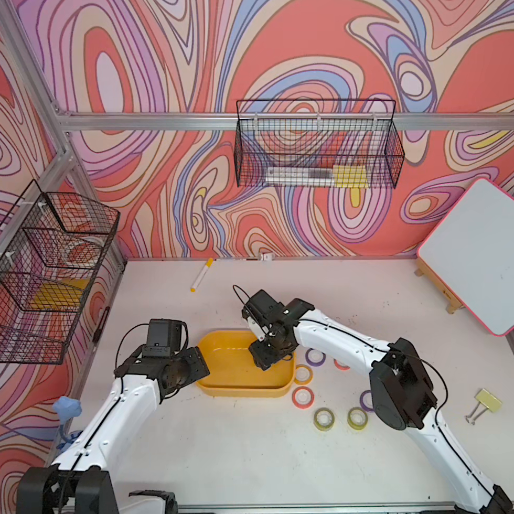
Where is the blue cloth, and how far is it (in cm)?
(67, 408), 67.0 cm
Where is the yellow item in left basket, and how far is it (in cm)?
(60, 293), 72.5 cm
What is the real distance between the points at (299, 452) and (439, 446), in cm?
32.8
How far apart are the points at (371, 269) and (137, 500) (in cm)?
86.5
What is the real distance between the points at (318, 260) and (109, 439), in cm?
89.4
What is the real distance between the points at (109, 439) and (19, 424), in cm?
47.2
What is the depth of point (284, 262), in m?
1.23
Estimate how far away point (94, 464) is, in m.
0.44
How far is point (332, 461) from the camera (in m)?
0.84
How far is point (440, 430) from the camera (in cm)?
63.2
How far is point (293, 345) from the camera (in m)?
0.74
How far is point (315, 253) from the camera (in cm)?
125.9
